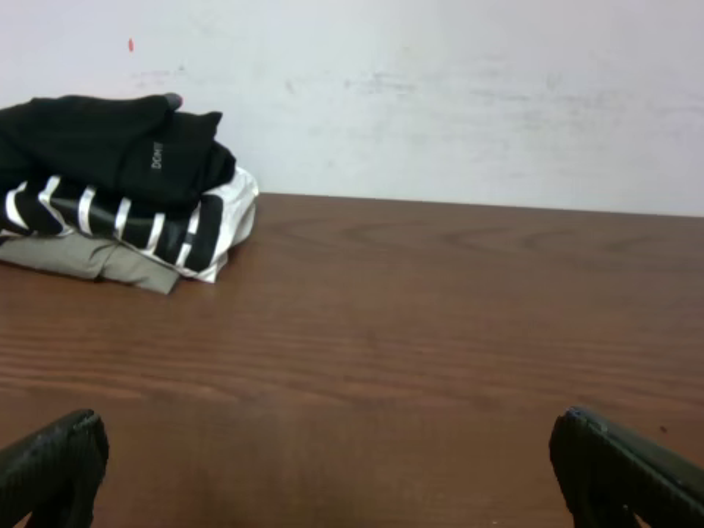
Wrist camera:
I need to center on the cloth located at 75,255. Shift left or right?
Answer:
left
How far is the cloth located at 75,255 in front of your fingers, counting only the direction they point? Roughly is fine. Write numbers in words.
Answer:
twenty-nine centimetres
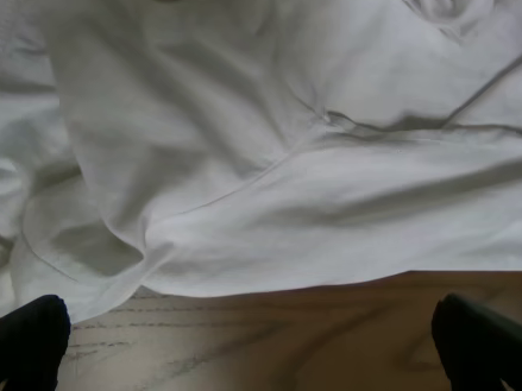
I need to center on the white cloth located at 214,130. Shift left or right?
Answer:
left
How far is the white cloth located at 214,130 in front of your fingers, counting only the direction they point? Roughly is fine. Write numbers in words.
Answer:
fourteen centimetres
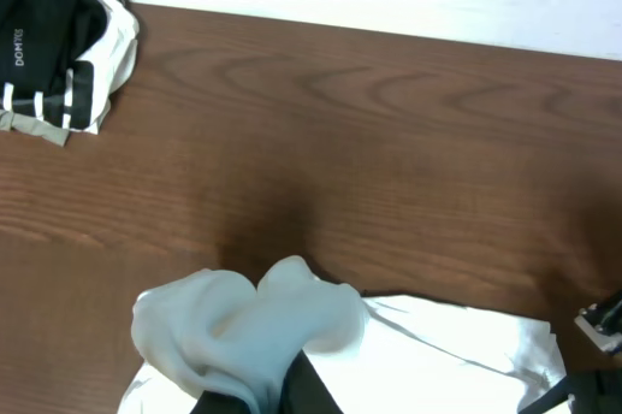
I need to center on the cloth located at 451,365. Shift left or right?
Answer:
right
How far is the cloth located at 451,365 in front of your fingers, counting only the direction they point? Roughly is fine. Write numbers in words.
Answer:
twenty-one centimetres
